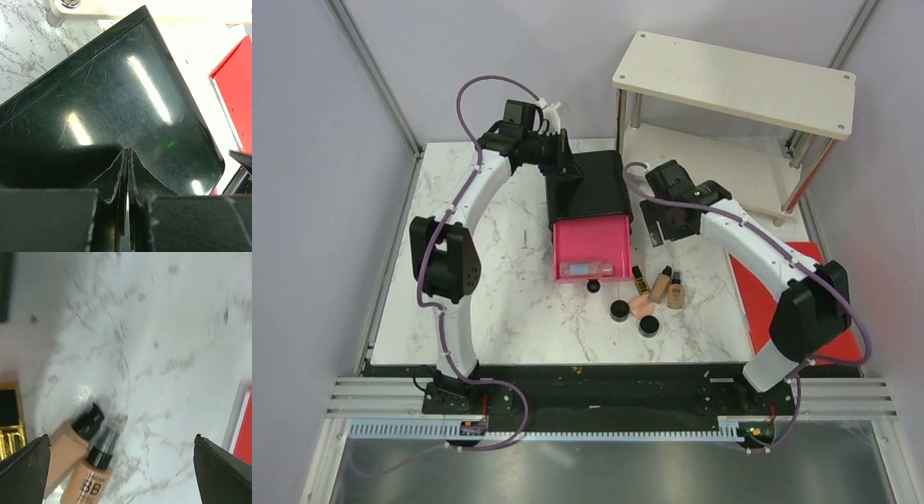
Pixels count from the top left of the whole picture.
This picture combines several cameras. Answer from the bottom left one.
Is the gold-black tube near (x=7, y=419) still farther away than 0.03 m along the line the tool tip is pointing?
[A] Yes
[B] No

[A]

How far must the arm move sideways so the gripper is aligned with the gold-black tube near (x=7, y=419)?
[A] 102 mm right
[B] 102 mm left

[B]

